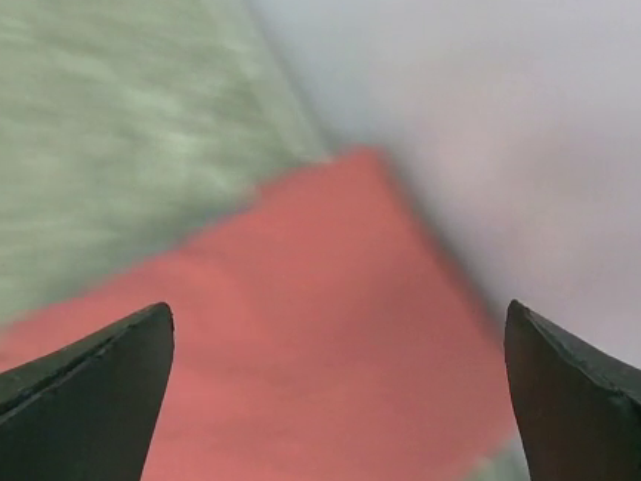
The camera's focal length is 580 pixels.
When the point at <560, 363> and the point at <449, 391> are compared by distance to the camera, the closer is the point at <560, 363>.
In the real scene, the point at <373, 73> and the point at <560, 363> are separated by 10.5 inches, point to point.
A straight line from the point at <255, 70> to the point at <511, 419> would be 12.5 inches long.
